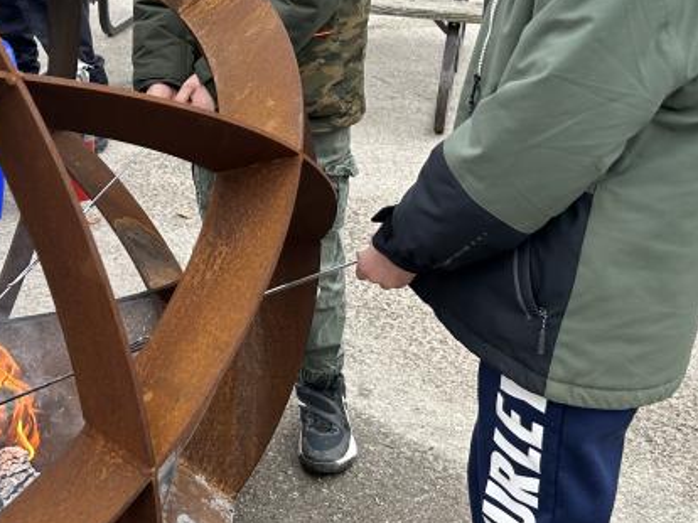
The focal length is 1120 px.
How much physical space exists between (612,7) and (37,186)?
79 centimetres

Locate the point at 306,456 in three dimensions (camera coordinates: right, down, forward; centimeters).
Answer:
(-11, 48, 286)

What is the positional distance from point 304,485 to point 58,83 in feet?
5.62

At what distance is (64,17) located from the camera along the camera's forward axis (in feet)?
8.22

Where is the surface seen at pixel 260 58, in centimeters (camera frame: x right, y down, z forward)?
(-14, -33, 179)

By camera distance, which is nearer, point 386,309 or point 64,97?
point 64,97

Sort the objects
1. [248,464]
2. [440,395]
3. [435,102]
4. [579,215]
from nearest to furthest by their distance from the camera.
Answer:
[579,215] < [248,464] < [440,395] < [435,102]

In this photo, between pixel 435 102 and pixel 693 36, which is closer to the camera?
pixel 693 36

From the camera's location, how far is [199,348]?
1.49 m

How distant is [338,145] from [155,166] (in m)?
2.34

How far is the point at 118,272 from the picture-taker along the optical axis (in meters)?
3.91

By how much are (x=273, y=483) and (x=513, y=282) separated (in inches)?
51.5

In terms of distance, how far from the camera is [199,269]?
5.21ft

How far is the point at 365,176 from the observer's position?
483 cm

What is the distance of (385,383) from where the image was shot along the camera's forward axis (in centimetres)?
333

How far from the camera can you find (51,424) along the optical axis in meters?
2.32

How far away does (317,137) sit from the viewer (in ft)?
8.60

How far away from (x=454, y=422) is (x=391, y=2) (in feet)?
10.2

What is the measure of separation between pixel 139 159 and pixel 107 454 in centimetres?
358

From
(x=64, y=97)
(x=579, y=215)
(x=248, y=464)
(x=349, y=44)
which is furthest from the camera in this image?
(x=349, y=44)

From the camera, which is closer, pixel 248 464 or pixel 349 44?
pixel 248 464

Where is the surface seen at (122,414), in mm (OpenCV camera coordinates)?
(-271, 181, 1346)

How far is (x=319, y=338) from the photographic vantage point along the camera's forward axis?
2799mm
